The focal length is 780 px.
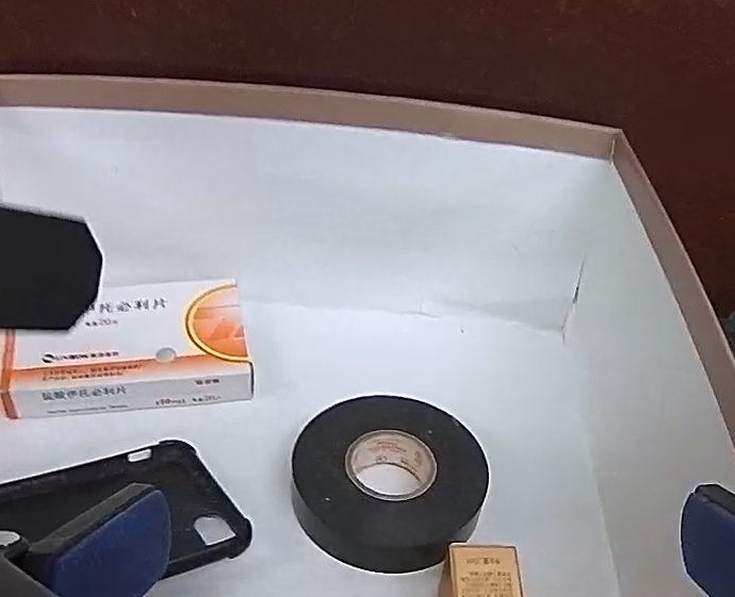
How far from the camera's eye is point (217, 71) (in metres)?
0.344

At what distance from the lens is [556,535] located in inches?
12.21

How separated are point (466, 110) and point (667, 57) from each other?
0.315 ft

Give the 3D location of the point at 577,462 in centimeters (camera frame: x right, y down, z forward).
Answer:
(9.3, 7.3, 34.1)

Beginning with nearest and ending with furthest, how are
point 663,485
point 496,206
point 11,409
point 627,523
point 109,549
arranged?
point 109,549
point 663,485
point 627,523
point 11,409
point 496,206

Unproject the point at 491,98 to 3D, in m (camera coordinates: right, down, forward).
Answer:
(0.055, -0.090, 0.347)

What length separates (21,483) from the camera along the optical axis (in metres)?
0.294

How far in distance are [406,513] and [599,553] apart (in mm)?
83

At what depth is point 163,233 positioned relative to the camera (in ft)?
1.248

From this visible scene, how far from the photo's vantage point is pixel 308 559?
293 millimetres

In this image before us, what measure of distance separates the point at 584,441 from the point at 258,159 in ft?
0.641

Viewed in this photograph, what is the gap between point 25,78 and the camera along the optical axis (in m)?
0.331

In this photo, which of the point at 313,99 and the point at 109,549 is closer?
the point at 109,549

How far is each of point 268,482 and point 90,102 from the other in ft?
0.609

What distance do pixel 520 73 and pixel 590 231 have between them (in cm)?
8.2

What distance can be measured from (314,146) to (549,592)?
21.4 centimetres

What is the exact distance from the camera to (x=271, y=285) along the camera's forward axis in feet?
1.306

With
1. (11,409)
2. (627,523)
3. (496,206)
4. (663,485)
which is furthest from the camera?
(496,206)

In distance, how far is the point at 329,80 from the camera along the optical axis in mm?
345

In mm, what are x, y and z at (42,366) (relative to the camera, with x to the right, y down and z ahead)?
(-144, 30, 330)

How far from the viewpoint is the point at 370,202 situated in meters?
0.368

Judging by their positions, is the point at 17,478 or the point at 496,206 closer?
the point at 17,478
